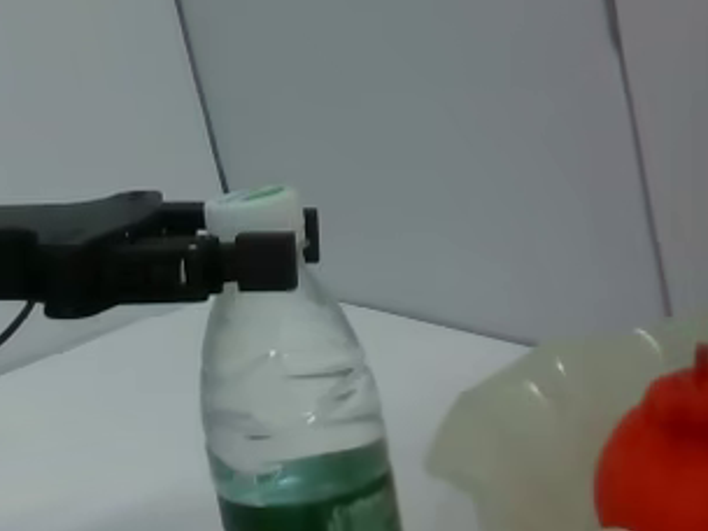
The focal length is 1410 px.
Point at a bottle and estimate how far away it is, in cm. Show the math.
Position in the image: (294, 432)
Edges: (216, 485), (388, 455)
Apparent size = √((388 - 216)² + (485 - 455)²) = 175 px
Physical size ≈ 5.7 cm
Depth = focal length × physical size / apparent size = 1410 × 5.7 / 175 = 45.9 cm
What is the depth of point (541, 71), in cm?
69.8
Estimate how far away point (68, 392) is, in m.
0.898
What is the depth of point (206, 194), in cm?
102.1
